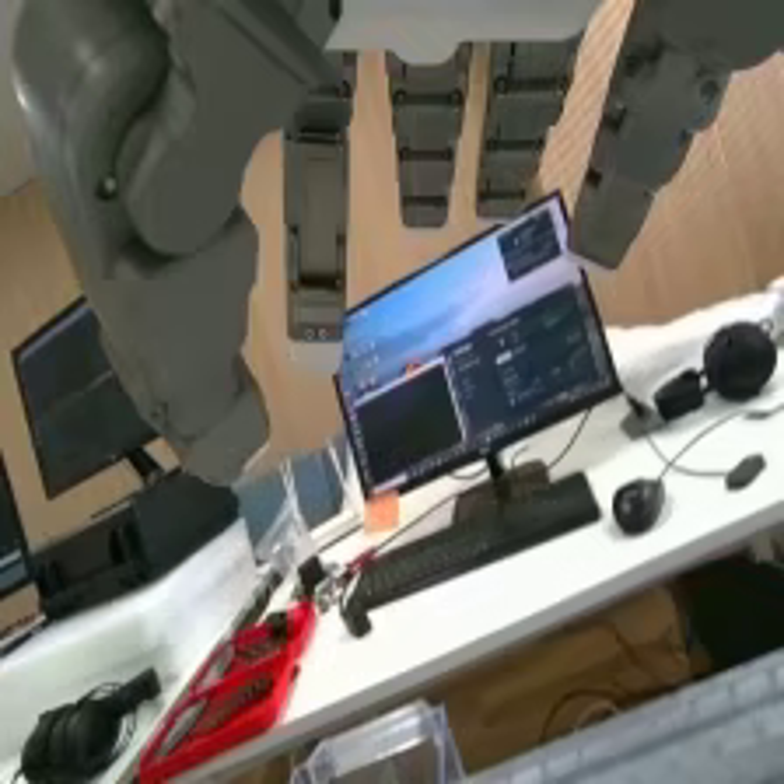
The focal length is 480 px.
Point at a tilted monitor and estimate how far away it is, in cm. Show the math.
Pixel: (470, 358)
Opposite edges: (344, 406), (589, 293)
Span in the image = √((589 − 344)² + (406 − 293)²) = 270 px
True span ≈ 52.7 cm
Depth = focal length × true span ÷ span in the image = 480 × 52.7 ÷ 270 = 93.7 cm
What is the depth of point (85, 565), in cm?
106.5
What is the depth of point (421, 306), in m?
1.007
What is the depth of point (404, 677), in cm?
61.1
